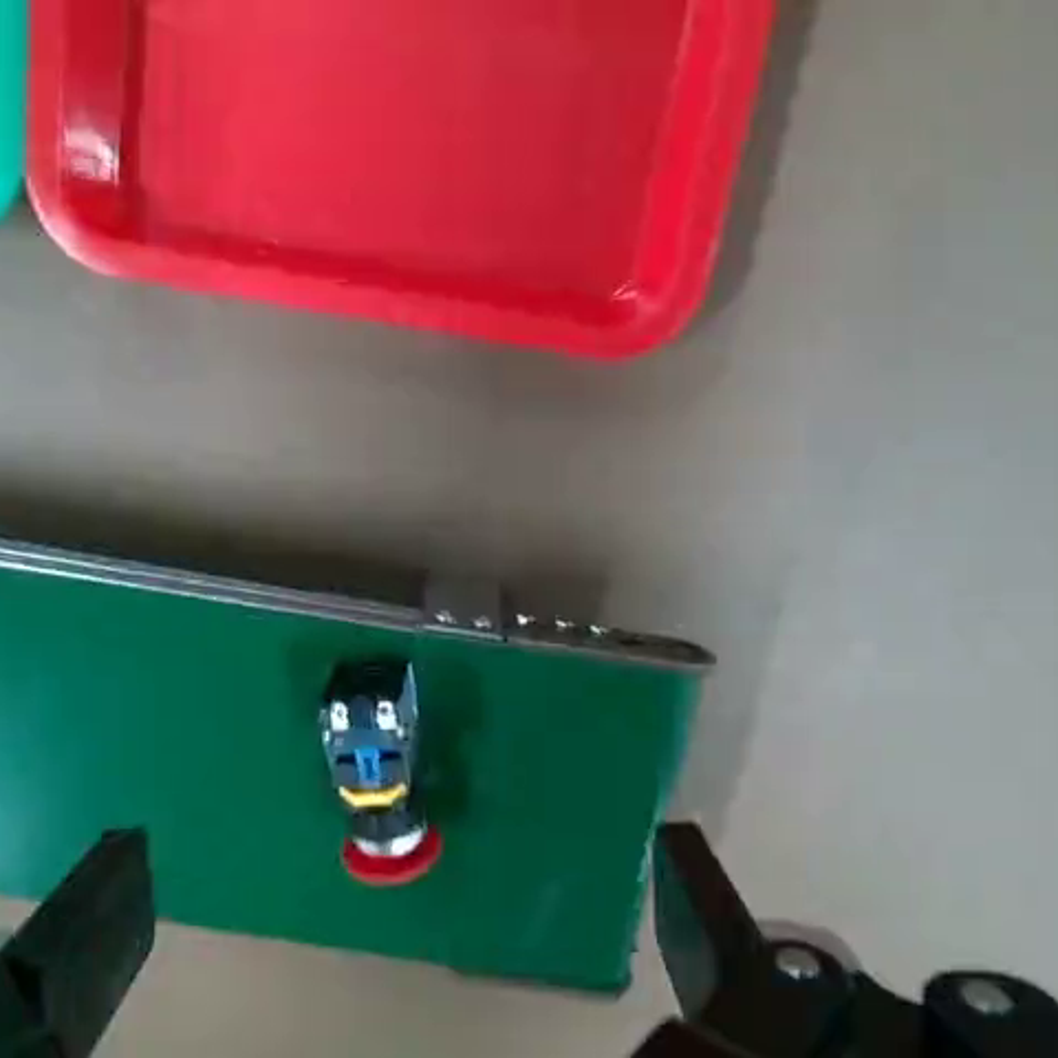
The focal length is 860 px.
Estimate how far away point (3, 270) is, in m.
0.362
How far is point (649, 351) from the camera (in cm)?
36.2
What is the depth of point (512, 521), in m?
0.384
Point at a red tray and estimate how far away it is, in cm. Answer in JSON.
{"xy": [505, 170], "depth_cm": 34.2}
